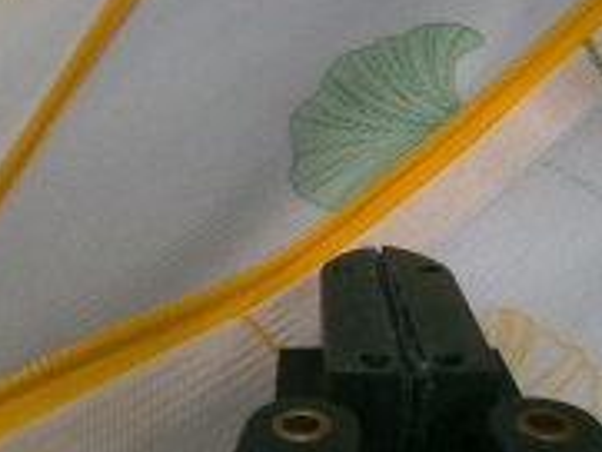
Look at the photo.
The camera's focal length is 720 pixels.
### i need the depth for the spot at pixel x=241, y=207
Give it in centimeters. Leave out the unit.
12.6

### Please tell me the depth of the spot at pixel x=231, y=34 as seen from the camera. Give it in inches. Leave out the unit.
5.8

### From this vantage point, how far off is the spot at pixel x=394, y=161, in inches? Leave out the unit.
5.2

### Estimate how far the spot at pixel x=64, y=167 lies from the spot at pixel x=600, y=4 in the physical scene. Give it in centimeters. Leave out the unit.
11.3

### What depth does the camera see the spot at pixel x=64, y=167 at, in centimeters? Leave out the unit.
13.0

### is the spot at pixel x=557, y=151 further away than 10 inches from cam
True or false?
False

